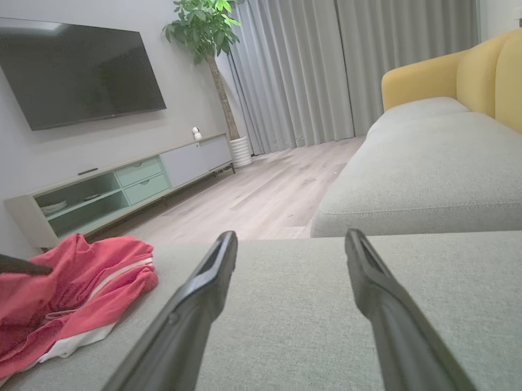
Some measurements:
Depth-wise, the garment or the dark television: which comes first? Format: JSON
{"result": "garment"}
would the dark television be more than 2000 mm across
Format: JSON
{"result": false}
